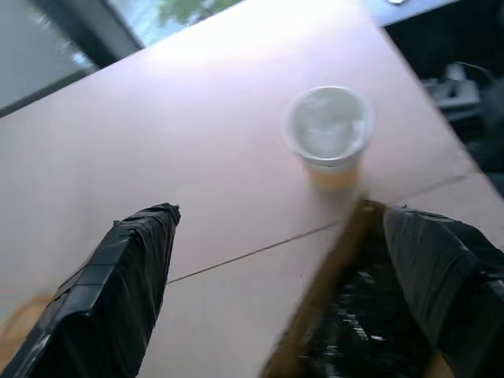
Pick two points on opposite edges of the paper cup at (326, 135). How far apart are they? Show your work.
Real size ≈ 7.5 cm
Edge pixels: (286, 123), (365, 148)
Apparent size = √((365 - 286)² + (148 - 123)²) = 83 px
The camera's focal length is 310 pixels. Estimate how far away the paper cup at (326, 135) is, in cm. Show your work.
Distance = focal length · real size / apparent size = 310 · 7.5 / 83 = 28.0 cm
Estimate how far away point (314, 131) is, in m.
0.301
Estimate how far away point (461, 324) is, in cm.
6.5
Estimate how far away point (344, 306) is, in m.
0.289
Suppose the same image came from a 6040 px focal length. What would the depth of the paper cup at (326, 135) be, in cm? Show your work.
Distance = focal length · real size / apparent size = 6040 · 7.5 / 83 = 545.8 cm
